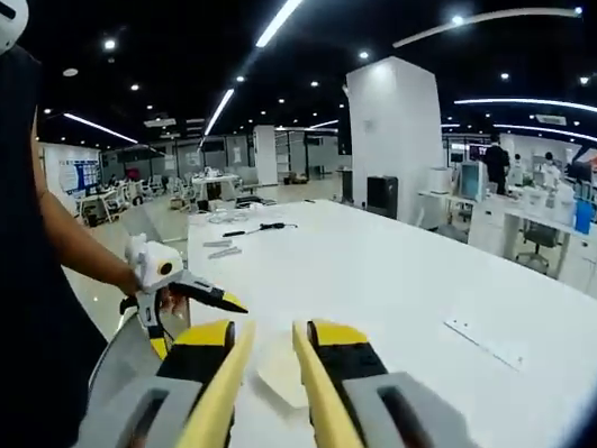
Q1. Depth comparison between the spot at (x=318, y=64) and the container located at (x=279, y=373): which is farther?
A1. spot at (x=318, y=64)

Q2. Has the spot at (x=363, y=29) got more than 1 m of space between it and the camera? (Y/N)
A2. Y

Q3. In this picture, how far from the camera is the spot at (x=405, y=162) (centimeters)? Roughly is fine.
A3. 270

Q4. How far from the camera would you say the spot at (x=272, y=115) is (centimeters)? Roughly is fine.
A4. 536

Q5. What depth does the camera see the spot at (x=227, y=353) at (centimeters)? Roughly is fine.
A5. 8

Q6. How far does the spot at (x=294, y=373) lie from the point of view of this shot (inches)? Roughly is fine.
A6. 15

